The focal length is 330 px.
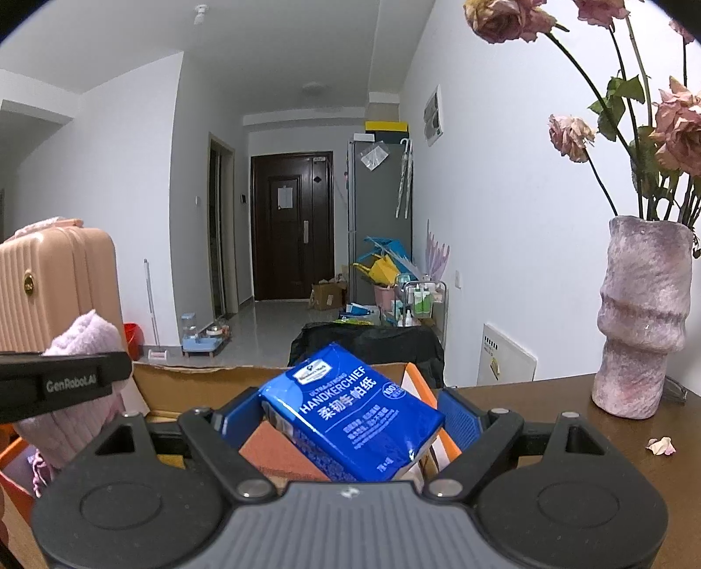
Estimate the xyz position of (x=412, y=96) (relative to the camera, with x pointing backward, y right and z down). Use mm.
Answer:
(-2357, 529, -1928)

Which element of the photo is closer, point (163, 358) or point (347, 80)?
point (163, 358)

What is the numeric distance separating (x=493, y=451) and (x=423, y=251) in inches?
95.52

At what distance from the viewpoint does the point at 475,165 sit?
1287 mm

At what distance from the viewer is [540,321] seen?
87.4cm

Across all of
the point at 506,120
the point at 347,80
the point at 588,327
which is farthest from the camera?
the point at 347,80

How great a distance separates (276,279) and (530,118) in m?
4.154

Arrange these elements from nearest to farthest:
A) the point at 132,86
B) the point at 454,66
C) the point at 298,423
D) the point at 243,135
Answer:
the point at 298,423 → the point at 454,66 → the point at 132,86 → the point at 243,135

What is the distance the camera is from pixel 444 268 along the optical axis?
187.6 centimetres

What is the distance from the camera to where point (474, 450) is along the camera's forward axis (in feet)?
0.233

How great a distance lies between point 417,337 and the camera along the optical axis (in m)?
1.011

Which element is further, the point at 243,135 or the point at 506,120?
the point at 243,135

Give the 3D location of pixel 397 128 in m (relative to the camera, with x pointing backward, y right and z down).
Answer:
(-2.613, 0.415, -1.711)

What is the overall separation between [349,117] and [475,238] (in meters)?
3.384

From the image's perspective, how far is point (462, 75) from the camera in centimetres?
123.4

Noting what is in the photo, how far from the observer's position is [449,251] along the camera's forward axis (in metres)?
1.763

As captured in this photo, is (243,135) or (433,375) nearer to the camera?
(433,375)

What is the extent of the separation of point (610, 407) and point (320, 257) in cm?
441.6

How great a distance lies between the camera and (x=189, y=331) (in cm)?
260.8

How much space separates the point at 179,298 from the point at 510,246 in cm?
247.7

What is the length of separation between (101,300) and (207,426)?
379 mm

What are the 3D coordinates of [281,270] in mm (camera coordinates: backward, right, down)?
(-4560, -1007, -648)

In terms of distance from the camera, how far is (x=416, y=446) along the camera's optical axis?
11.5cm
